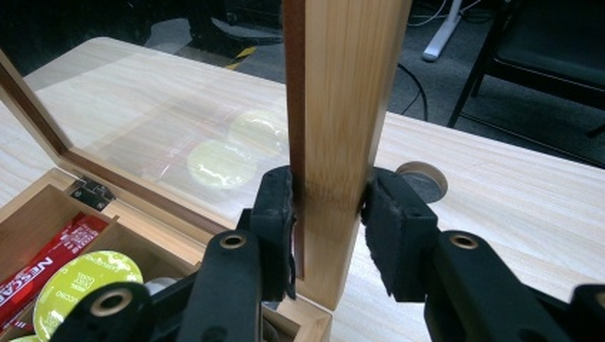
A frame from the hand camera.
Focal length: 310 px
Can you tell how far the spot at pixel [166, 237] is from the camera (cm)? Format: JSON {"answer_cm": 19.0}
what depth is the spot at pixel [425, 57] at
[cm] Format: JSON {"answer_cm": 149.9}
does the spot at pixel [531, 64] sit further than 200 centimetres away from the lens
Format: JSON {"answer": false}
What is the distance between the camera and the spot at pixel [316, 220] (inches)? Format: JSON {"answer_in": 3.9}
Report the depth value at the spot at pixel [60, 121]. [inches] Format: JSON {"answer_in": 7.8}
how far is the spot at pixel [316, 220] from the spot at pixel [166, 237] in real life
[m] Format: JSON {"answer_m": 0.130}
